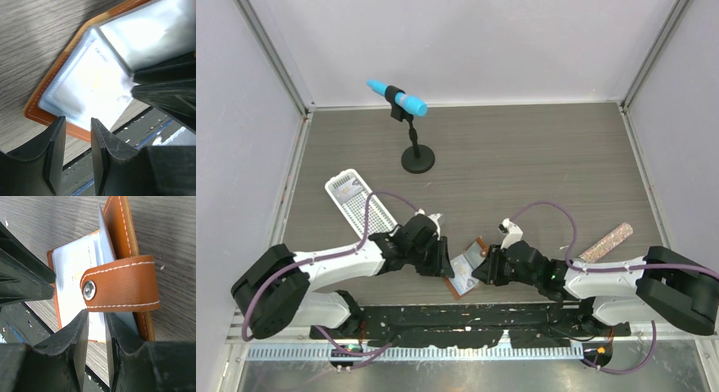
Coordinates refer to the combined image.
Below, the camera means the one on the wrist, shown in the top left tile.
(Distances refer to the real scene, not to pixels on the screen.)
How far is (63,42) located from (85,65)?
2.4 centimetres

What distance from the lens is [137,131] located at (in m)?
0.27

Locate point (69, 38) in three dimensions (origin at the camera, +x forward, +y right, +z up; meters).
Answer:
(0.129, -0.021, 0.044)

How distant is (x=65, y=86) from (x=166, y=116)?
21.9 cm

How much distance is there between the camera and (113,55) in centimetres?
14.9

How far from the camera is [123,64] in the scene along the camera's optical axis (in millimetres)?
161

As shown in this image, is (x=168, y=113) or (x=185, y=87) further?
(x=168, y=113)

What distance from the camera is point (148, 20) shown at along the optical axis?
134 millimetres

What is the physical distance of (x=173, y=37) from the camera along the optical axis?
0.15m

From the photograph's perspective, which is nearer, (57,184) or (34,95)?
(57,184)

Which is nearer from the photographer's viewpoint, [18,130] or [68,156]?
[18,130]

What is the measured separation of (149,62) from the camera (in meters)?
0.17

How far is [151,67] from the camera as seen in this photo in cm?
17.0

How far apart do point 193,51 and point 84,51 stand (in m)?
0.10

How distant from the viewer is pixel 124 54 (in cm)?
15.4

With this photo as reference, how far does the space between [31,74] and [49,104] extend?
0.03 metres

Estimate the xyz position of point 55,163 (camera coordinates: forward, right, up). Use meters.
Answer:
(0.088, -0.022, -0.034)
